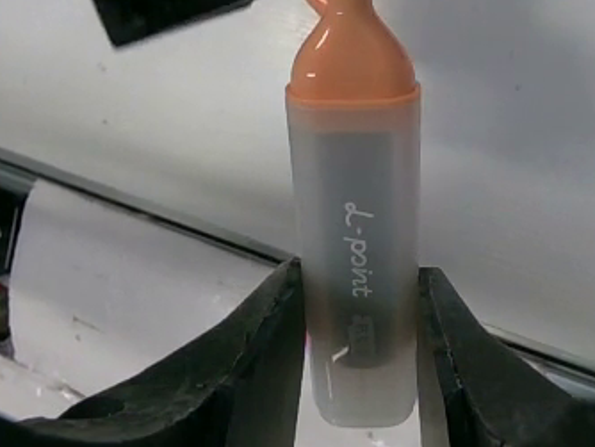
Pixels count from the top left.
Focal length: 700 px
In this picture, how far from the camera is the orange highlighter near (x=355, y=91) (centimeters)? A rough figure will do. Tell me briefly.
Roughly 12 centimeters.
